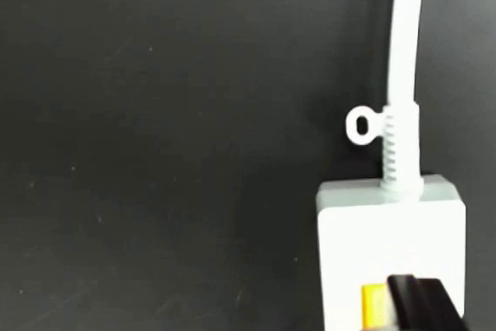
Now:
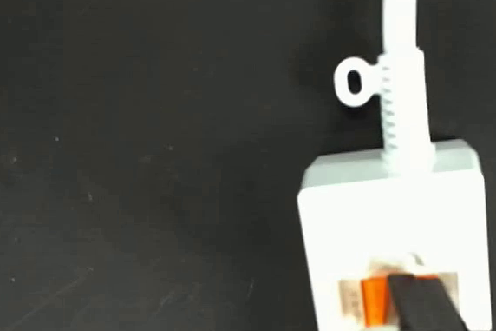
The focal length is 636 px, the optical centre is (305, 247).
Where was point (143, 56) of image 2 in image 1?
[157, 97]
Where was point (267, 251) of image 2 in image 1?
[259, 266]
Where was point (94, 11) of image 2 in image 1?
[115, 57]
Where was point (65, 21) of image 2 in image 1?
[88, 64]
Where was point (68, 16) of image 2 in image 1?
[91, 59]
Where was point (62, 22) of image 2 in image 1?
[85, 64]
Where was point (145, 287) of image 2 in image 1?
[146, 298]
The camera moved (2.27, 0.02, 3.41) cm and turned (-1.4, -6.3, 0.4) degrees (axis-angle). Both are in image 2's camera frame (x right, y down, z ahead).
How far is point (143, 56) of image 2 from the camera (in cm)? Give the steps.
Same point in image 1: (157, 97)
Lens distortion: small
Corrected for the turn = (157, 97) rotated by (1.4, 6.3, -0.4) degrees = (227, 84)
Shift in x = 227 - 143 = 84 px
Pixels from centre = 227 - 305 = -78 px
Depth = (focal length * move right - pixels from centre * move ahead) / shift = (636 * 2.27 - (-78) * 3.41) / 84 = (1443.72 - (-265.98)) / 84 = 1709.7 / 84 = 20.4 cm
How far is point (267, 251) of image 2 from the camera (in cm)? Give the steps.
Same point in image 1: (259, 266)
Lens distortion: small
Corrected for the turn = (259, 266) rotated by (1.4, 6.3, -0.4) degrees = (329, 250)
Shift in x = 329 - 267 = 62 px
Pixels from centre = 329 - 305 = 24 px
Depth = (focal length * move right - pixels from centre * move ahead) / shift = (636 * 2.27 - 24 * 3.41) / 62 = (1443.72 - 81.84) / 62 = 1361.88 / 62 = 22.0 cm
